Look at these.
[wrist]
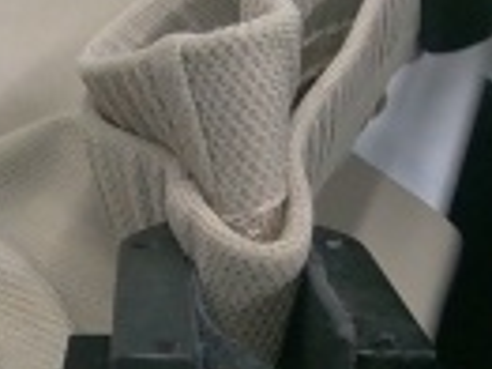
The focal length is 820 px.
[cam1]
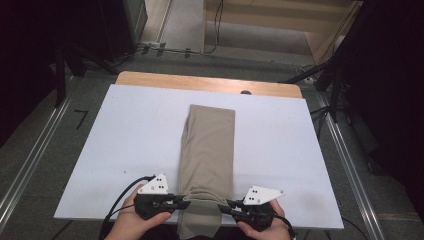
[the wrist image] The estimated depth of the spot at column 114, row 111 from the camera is five inches.
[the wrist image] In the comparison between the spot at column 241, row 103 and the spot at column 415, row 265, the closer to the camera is the spot at column 241, row 103.
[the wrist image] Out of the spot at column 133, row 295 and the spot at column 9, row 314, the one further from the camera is the spot at column 9, row 314.
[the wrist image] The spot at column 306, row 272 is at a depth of four inches.
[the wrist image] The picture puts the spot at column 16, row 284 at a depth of six inches.
